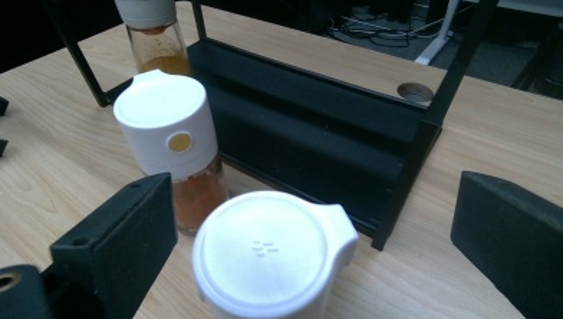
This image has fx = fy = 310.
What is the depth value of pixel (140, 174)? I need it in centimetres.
about 33.2 centimetres

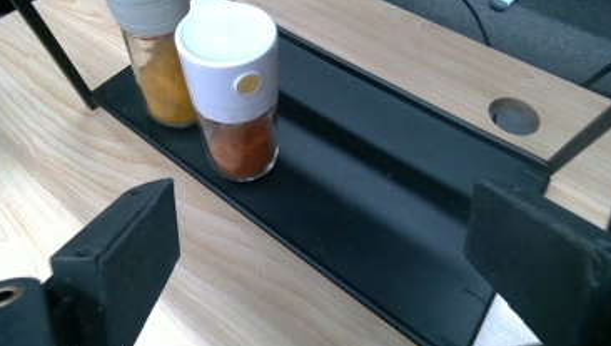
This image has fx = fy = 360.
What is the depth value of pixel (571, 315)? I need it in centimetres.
about 6.8 centimetres

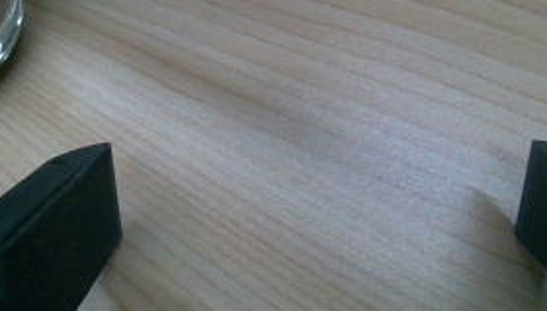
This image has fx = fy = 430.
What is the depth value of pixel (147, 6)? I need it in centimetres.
about 12.5 centimetres

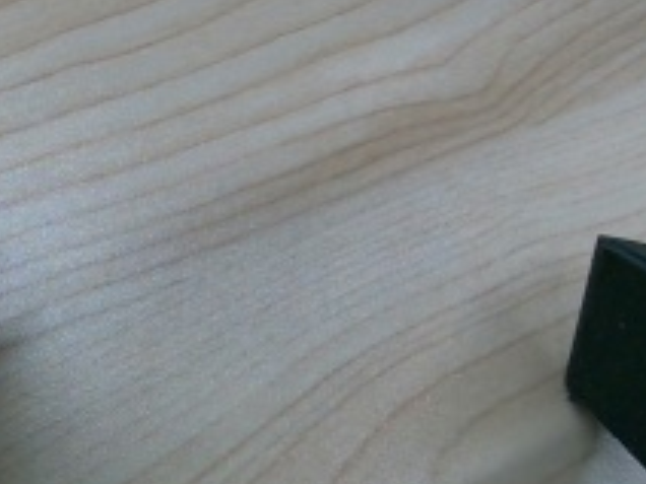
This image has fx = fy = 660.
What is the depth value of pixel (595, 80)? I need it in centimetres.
about 13.2 centimetres

